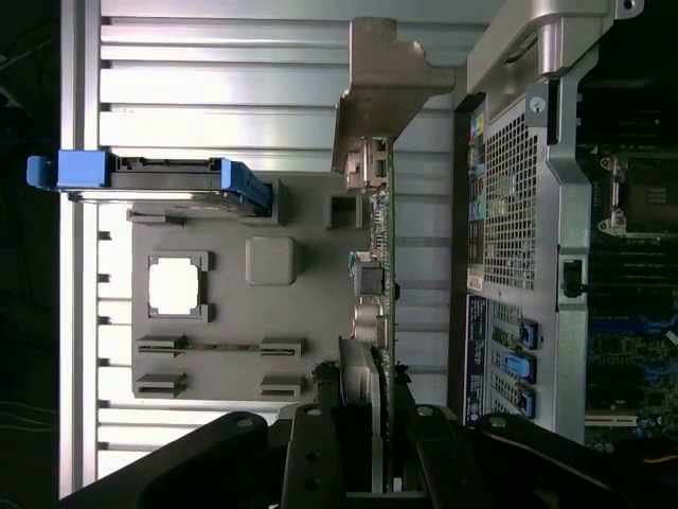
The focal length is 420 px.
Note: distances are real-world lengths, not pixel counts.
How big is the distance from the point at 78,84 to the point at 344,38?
251mm

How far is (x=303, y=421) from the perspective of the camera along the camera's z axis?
0.10 m

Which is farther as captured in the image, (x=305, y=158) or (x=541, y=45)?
(x=305, y=158)

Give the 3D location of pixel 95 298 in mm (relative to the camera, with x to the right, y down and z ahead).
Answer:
(-227, 36, 387)

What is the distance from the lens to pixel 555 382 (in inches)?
8.59

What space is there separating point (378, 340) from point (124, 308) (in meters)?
0.33

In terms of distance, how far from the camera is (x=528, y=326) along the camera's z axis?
241mm

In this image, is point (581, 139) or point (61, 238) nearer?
point (581, 139)

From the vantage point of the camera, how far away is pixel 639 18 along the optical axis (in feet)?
0.72

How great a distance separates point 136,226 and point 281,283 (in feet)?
0.69

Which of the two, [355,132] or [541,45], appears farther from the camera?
[541,45]

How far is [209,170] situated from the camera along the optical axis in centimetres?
23.0

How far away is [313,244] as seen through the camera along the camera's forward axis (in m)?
0.38

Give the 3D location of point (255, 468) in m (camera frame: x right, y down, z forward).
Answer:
(-0.019, 0.049, 0.097)

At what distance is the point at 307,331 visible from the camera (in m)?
0.38

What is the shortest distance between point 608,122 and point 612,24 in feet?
0.55

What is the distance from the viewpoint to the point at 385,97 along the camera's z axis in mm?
105
